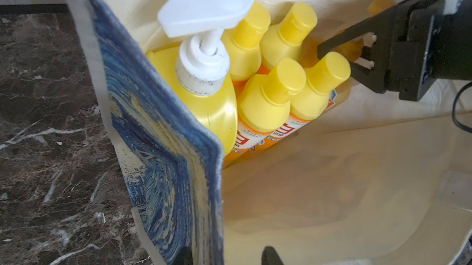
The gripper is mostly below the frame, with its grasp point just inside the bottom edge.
Query: The big yellow pump bottle at x=207, y=96 — how far ahead of the fingertips along the approach axis?
A. 0.016 metres B. 0.029 metres C. 0.090 metres D. 0.051 metres
Result: C
Query: Where do I need to move, side to side and up and down, to be pointing at the big yellow pump bottle at x=207, y=96?
A. 0.014 metres to the left, 0.038 metres up B. 0.014 metres to the left, 0.038 metres down
Result: A
